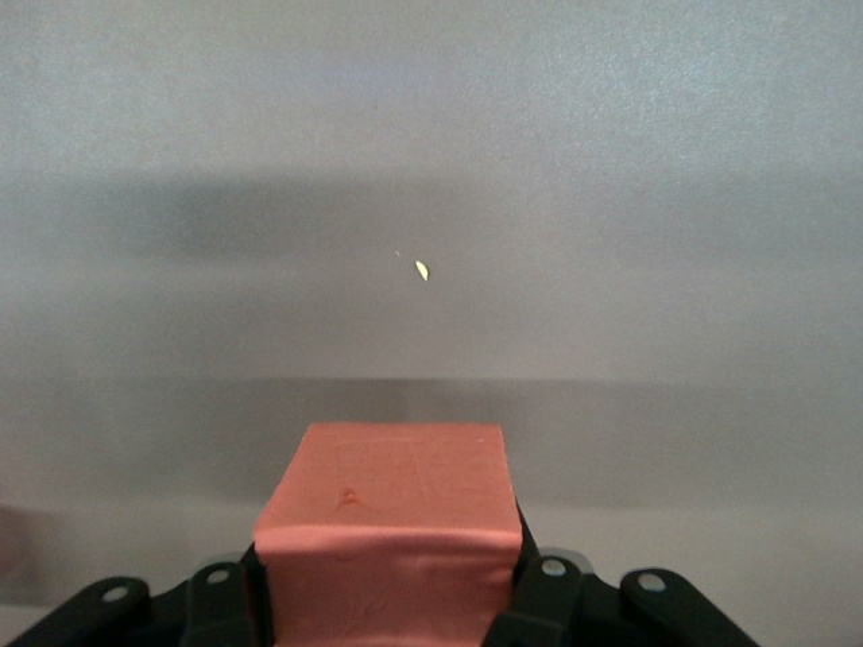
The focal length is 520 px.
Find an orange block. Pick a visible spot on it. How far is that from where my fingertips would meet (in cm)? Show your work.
Where the fingertips would meet: at (400, 515), depth ≈ 16.4 cm
Orange block: at (387, 531), depth ≈ 11.6 cm
Forward = object depth − fingertip depth = 11.6 − 16.4 = -4.8 cm
Right of the fingertips ≈ 0.0 cm
Down from the fingertips ≈ -1.4 cm
Distance = √(forward² + right² + down²) = √((-4.8)² + 0.0² + (-1.4)²) = 5.0 cm
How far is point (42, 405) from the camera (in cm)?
23.4
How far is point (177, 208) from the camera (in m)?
0.205
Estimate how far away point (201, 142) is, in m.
0.197
